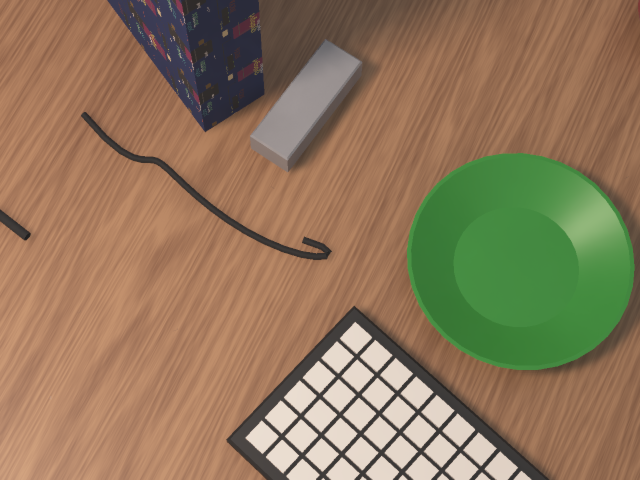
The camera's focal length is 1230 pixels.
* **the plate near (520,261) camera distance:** 89.5 centimeters
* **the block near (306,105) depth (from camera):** 90.8 centimeters
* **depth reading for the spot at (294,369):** 85.8 centimeters
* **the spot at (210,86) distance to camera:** 86.6 centimeters
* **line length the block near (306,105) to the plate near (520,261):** 19.4 centimeters
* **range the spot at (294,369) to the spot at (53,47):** 31.6 centimeters
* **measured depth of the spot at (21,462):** 84.8 centimeters
